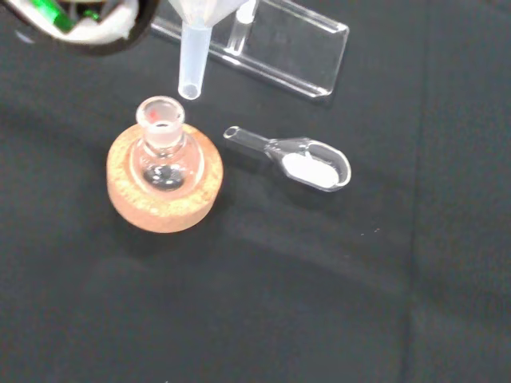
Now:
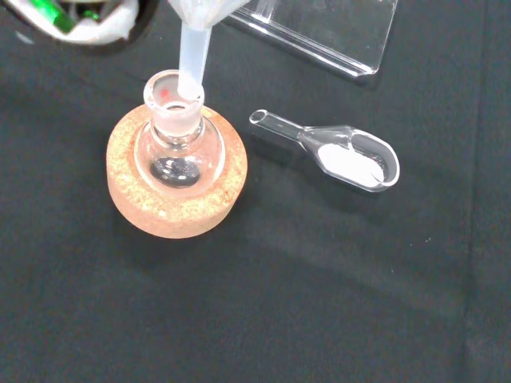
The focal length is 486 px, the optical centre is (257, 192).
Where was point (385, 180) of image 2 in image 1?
[339, 182]
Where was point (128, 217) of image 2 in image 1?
[126, 216]
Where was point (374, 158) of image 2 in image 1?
[329, 163]
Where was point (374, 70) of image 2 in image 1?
[328, 92]
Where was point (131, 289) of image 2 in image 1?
[129, 274]
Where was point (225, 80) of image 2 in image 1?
[203, 103]
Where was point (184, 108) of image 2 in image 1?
[168, 125]
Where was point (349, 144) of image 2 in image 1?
[307, 152]
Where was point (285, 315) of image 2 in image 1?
[258, 293]
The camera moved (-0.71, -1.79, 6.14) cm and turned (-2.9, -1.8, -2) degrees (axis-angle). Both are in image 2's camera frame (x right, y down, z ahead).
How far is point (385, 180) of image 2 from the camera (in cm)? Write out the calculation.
Match in image 1: (339, 182)
Lens distortion: small
Without the rotation = (339, 182) rotated by (2.9, 1.8, 2) degrees = (356, 160)
Parallax in x = 356 - 385 = -29 px
Pixels from centre = 356 - 257 = 99 px
Depth = (focal length * move right - pixels from centre * move ahead) / parallax = (486 * (-0.71) - 99 * 6.14) / (-29) = (-345.06 - 607.86) / (-29) = -952.92 / (-29) = 32.9 cm
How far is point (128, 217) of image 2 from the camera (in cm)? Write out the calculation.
Match in image 1: (126, 216)
Lens distortion: small
Without the rotation = (126, 216) rotated by (2.9, 1.8, 2) degrees = (142, 187)
Parallax in y = 187 - 217 = -30 px
Pixels from centre = 187 - 192 = -5 px
Depth = (focal length * move down - pixels from centre * move ahead) / parallax = (486 * (-1.79) - (-5) * 6.14) / (-30) = (-869.94 - (-30.7)) / (-30) = -839.24 / (-30) = 28.0 cm
